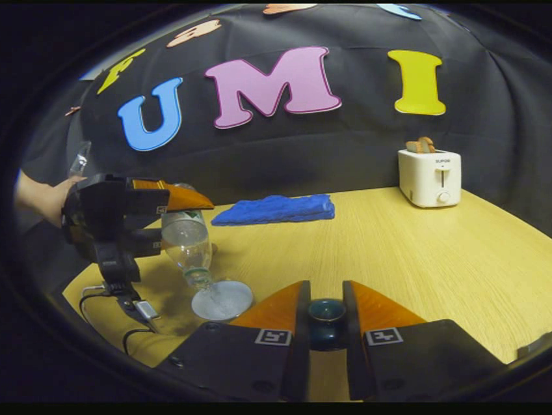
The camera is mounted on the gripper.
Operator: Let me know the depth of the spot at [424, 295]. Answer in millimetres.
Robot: 190 mm.
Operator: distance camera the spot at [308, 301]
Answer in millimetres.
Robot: That's 110 mm.
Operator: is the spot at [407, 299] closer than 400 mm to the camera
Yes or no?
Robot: Yes.
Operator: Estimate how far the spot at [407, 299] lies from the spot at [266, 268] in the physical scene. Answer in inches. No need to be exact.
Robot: Approximately 10 in.
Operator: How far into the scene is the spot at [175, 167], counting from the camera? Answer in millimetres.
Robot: Approximately 739 mm.
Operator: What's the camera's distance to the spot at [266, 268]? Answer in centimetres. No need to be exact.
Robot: Looks like 36 cm.
